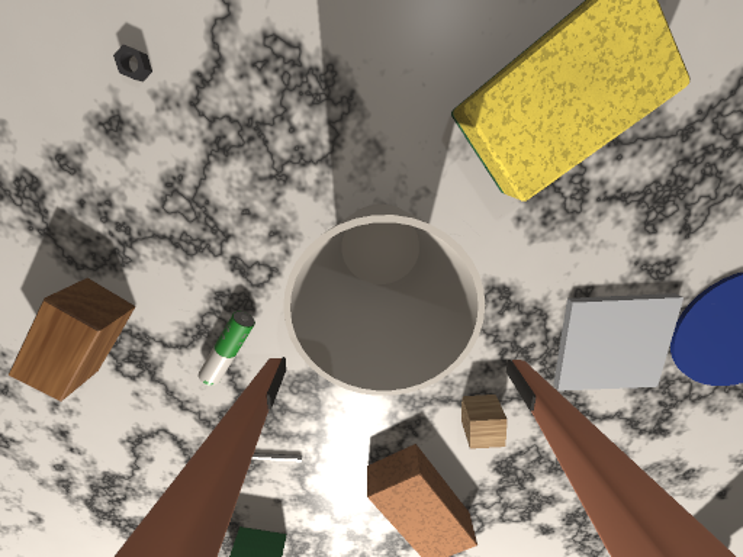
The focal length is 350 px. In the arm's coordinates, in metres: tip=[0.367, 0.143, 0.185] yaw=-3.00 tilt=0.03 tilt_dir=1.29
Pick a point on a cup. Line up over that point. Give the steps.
Cup: pixel (383, 303)
Going straight down, the gripper lands at: (385, 251)
Gap right in the picture ≈ -0.001 m
Gap up in the picture ≈ -0.028 m
Picture right, in the arm's axes = (cos(yaw), sin(yaw)) = (cos(-3.00), sin(-3.00)) = (-0.990, -0.141)
Picture up, in the arm's axes = (-sin(yaw), cos(yaw)) = (0.141, -0.990)
Move = gap right * picture right + gap up * picture up = -0.001 * (-0.990, -0.141) + (-0.028) * (0.141, -0.990) = (-0.003, 0.028) m
Goal = tip + move = (0.367, 0.143) + (-0.003, 0.028) = (0.364, 0.171) m
Distance to move = sqrt((-0.003)^2 + 0.028^2) = 0.028 m
Lined up before the move (within 0.02 m)? 0.028 >= 0.02, so no
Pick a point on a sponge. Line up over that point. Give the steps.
Sponge: pixel (572, 93)
Going straight down, the gripper lands at: (385, 251)
Gap right in the picture ≈ 0.095 m
Gap up in the picture ≈ 0.100 m
Picture right, in the arm's axes = (cos(yaw), sin(yaw)) = (cos(-3.00), sin(-3.00)) = (-0.990, -0.141)
Picture up, in the arm's axes = (-sin(yaw), cos(yaw)) = (0.141, -0.990)
Move = gap right * picture right + gap up * picture up = 0.095 * (-0.990, -0.141) + 0.100 * (0.141, -0.990) = (-0.080, -0.112) m
Goal = tip + move = (0.367, 0.143) + (-0.080, -0.112) = (0.287, 0.031) m
Distance to move = sqrt((-0.080)^2 + (-0.112)^2) = 0.138 m
Lined up before the move (within 0.02 m)? 0.138 >= 0.02, so no
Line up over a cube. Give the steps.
Cube: pixel (483, 421)
Going straight down, the gripper lands at: (385, 251)
Gap right in the picture ≈ 0.081 m
Gap up in the picture ≈ -0.131 m
Picture right, in the arm's axes = (cos(yaw), sin(yaw)) = (cos(-3.00), sin(-3.00)) = (-0.990, -0.141)
Picture up, in the arm's axes = (-sin(yaw), cos(yaw)) = (0.141, -0.990)
Move = gap right * picture right + gap up * picture up = 0.081 * (-0.990, -0.141) + (-0.131) * (0.141, -0.990) = (-0.099, 0.118) m
Goal = tip + move = (0.367, 0.143) + (-0.099, 0.118) = (0.268, 0.261) m
Distance to move = sqrt((-0.099)^2 + 0.118^2) = 0.154 m
Lined up before the move (within 0.02 m)? 0.154 >= 0.02, so no
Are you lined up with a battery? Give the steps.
Battery: pixel (227, 347)
Going straight down, the gripper lands at: (385, 251)
Gap right in the picture ≈ -0.120 m
Gap up in the picture ≈ -0.074 m
Picture right, in the arm's axes = (cos(yaw), sin(yaw)) = (cos(-3.00), sin(-3.00)) = (-0.990, -0.141)
Picture up, in the arm's axes = (-sin(yaw), cos(yaw)) = (0.141, -0.990)
Move = gap right * picture right + gap up * picture up = -0.120 * (-0.990, -0.141) + (-0.074) * (0.141, -0.990) = (0.108, 0.090) m
Goal = tip + move = (0.367, 0.143) + (0.108, 0.090) = (0.475, 0.233) m
Distance to move = sqrt(0.108^2 + 0.090^2) = 0.141 m
Lined up (within 0.02 m)? 0.141 >= 0.02, so no
